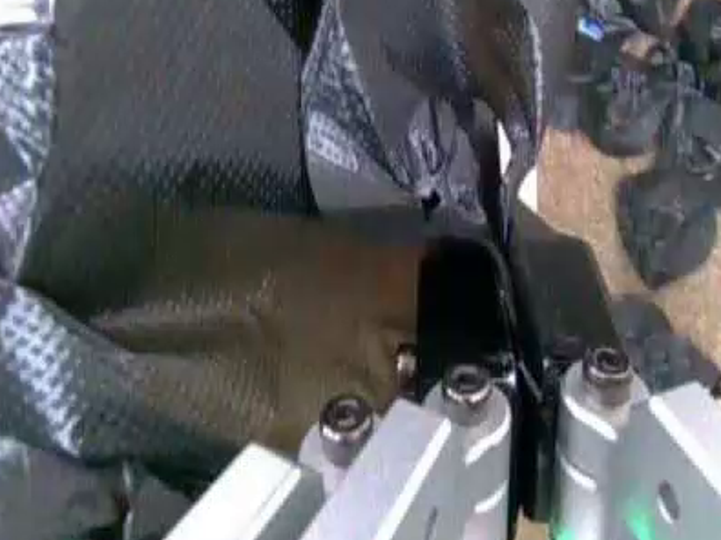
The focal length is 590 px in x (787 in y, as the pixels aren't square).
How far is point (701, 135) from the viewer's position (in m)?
0.374

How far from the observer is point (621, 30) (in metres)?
0.403

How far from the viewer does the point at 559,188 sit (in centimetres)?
41.1

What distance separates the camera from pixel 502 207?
11.9 centimetres

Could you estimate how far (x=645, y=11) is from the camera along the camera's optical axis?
0.399m

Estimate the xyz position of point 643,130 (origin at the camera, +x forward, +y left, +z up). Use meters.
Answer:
(0.390, -0.197, 0.073)

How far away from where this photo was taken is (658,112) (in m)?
0.388

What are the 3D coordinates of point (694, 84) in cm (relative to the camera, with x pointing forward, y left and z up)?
(38.2, -23.2, 9.6)

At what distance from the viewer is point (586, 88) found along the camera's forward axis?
40.7 centimetres

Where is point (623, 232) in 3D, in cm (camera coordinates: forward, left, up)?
(38.5, -17.9, 1.9)

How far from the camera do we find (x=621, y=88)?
1.308ft

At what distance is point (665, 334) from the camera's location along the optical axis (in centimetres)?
35.9
